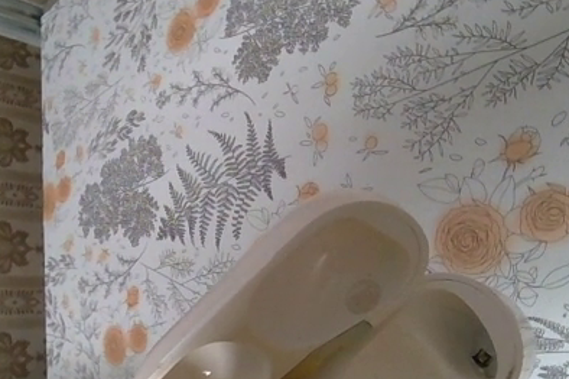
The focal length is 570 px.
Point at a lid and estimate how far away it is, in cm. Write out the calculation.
Position in the image: (341, 263)
Opposite edges: (201, 300), (523, 340)
Apparent size = √((523 - 201)² + (340 - 300)²) = 324 px
True size ≈ 4.7 cm
Depth = focal length · true size / apparent size = 570 · 4.7 / 324 = 8.3 cm
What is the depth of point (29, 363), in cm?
71.6
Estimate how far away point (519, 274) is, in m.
0.290
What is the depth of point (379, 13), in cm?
36.5
